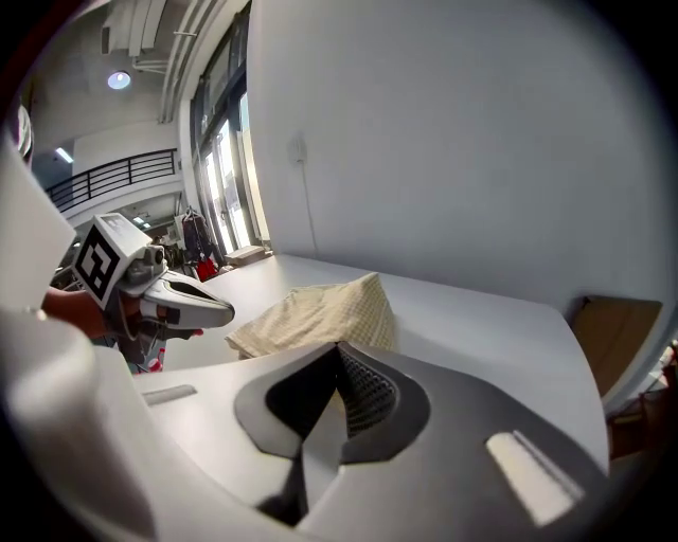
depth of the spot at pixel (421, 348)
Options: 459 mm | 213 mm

213 mm

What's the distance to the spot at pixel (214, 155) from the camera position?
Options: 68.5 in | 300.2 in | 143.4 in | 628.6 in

68.5 in

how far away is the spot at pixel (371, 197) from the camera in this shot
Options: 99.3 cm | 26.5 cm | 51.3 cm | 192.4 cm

51.3 cm

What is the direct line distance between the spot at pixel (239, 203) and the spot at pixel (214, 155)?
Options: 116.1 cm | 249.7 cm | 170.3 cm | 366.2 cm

116.1 cm

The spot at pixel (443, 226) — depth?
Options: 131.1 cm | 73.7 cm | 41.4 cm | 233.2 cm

41.4 cm

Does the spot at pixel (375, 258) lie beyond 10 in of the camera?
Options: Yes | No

Yes

